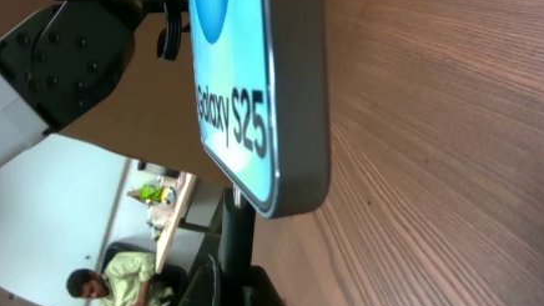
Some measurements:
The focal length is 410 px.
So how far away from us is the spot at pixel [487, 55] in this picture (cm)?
33.0 cm

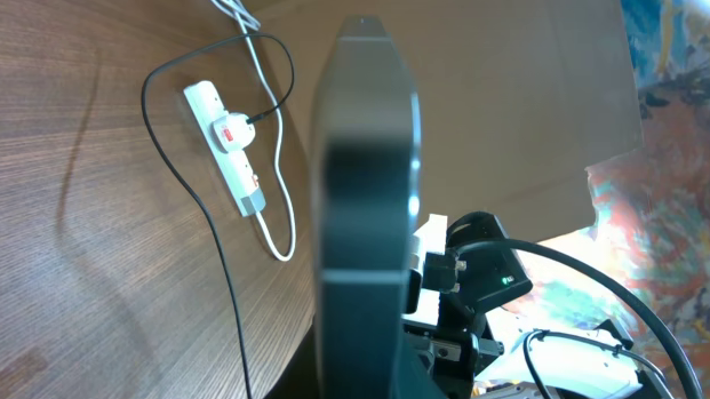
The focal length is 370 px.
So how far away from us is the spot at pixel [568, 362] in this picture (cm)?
35.0 cm

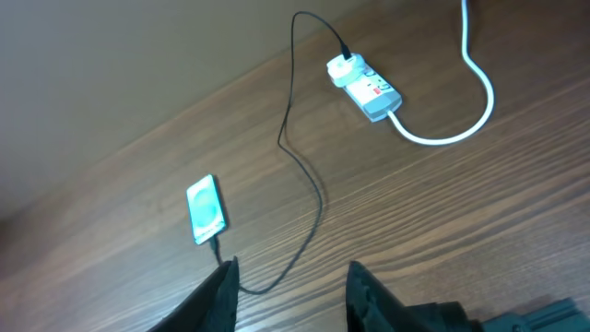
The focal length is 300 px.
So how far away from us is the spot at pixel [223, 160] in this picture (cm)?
65.5 cm

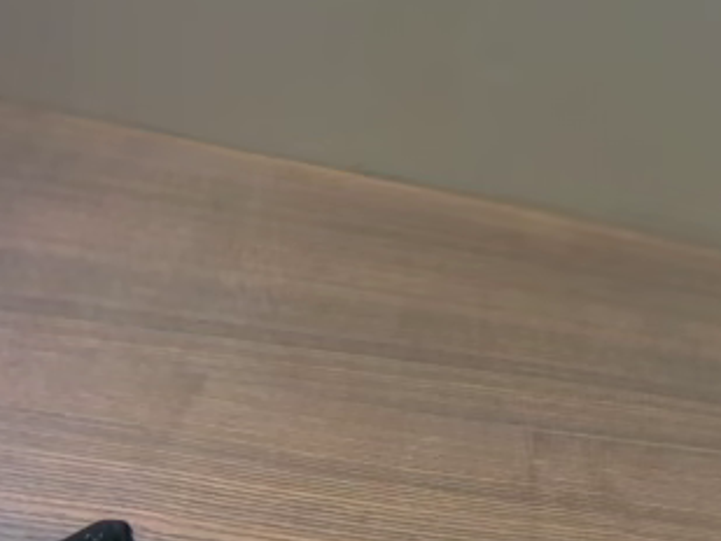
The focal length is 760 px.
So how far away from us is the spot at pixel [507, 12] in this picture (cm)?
54.7 cm

